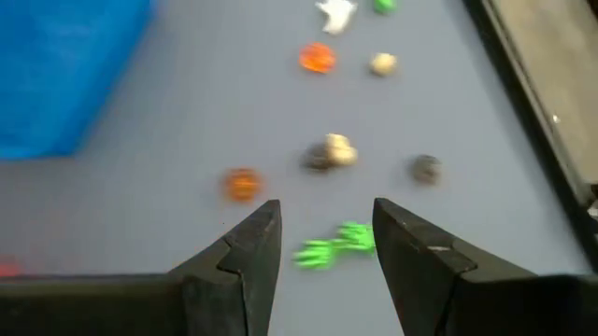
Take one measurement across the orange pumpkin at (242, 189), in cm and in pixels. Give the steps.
Real span ≈ 2.4 cm
Edge pixels: (242, 167), (242, 202)
Apparent span = 202 - 167 = 35 px
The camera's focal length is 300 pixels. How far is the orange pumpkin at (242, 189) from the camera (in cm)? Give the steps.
Depth = focal length * real span / apparent span = 300 * 2.4 / 35 = 20.6 cm
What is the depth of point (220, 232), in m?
0.200
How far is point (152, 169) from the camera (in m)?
0.198
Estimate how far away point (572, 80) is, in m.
0.339
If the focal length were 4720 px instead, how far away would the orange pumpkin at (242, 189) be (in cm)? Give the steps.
Depth = focal length * real span / apparent span = 4720 * 2.4 / 35 = 323.7 cm
